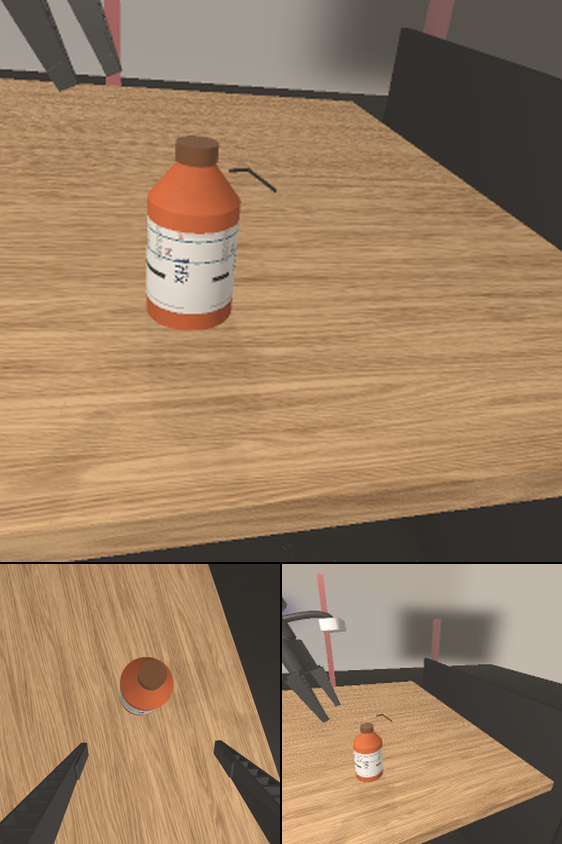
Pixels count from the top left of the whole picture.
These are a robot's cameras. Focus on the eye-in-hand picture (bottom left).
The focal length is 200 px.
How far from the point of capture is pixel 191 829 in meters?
0.32

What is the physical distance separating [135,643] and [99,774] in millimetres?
229

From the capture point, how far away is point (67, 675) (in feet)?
1.09

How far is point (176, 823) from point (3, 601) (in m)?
0.47

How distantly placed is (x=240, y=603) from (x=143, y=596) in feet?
3.67

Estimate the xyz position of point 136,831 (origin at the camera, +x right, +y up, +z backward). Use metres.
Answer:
(-0.007, -0.200, -0.313)

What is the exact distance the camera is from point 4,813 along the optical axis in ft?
0.97

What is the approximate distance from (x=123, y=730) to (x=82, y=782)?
0.10 meters

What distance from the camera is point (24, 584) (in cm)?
34.3

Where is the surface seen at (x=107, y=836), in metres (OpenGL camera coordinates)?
(-0.051, -0.204, -0.307)

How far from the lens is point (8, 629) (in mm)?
330

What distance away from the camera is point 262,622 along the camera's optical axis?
1.22 m

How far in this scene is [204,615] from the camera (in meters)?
0.37

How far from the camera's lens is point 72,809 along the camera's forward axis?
0.31 m

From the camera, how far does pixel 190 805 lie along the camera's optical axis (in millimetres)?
327

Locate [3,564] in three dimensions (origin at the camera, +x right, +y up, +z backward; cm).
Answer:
(-23.9, 24.5, -34.4)

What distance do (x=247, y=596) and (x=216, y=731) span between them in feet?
4.05
